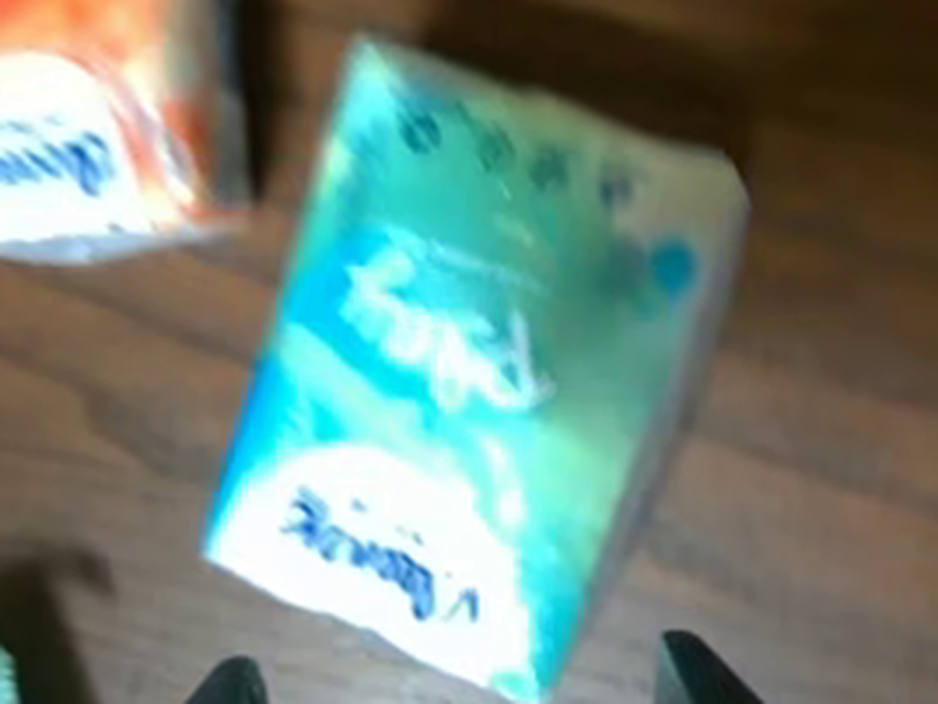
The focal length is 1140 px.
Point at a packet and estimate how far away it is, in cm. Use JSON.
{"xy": [519, 246], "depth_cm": 13.7}
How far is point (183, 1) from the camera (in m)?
0.15
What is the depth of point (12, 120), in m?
0.15
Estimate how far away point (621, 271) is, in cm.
13.5
